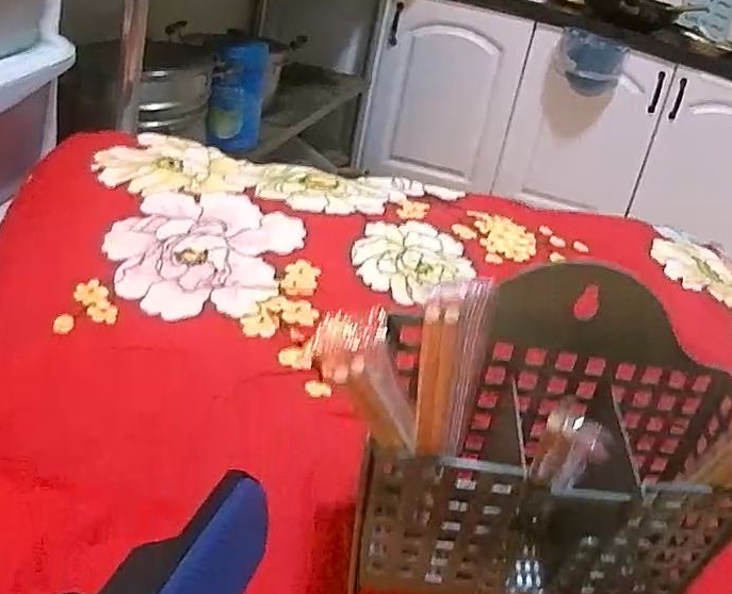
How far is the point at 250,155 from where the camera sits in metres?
1.19

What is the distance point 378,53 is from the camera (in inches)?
70.61

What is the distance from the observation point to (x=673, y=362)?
29.1cm

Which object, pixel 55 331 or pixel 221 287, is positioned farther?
pixel 221 287

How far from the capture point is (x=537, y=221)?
0.67m

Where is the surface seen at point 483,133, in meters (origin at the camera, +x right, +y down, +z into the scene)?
(0.329, -0.476, 1.847)

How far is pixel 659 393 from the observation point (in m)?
0.30

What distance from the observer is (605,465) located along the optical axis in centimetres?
27.8

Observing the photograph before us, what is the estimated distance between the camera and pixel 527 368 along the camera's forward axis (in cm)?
30.1

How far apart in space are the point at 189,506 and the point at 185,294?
19.4 cm

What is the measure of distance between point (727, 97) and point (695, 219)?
0.39 m

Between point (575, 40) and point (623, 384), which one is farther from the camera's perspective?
point (575, 40)

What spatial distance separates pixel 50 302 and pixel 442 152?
5.232ft

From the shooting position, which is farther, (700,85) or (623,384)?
(700,85)

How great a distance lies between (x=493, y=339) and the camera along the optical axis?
294 mm

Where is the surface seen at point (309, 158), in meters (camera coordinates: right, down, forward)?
(-0.143, -0.334, 1.571)

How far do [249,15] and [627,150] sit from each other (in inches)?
46.14
